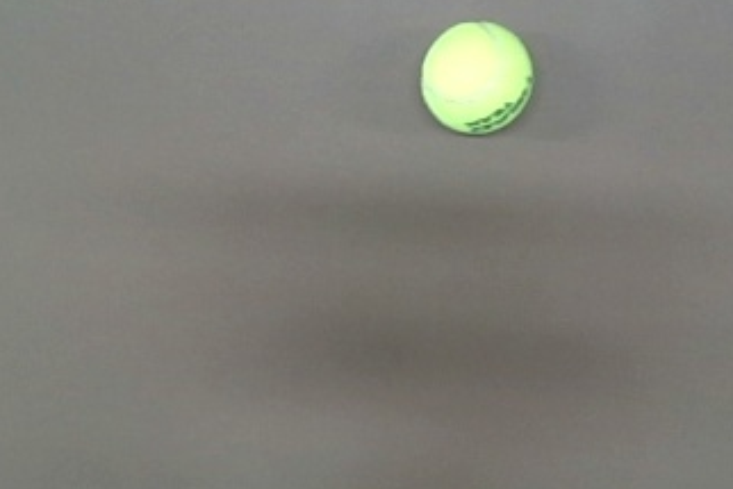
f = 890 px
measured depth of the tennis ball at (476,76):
50 centimetres
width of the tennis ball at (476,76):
6 centimetres
